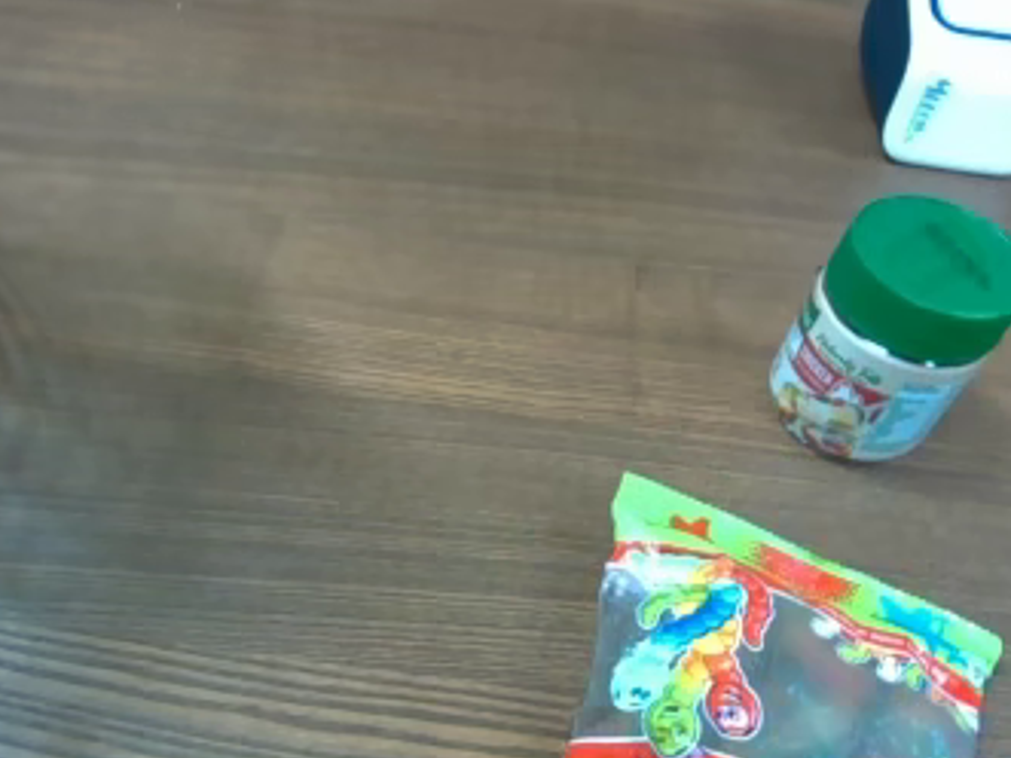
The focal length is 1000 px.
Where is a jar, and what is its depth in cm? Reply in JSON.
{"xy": [920, 291], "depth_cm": 33.7}
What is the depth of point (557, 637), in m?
0.337
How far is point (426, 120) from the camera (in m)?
0.508
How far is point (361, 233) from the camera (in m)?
0.451
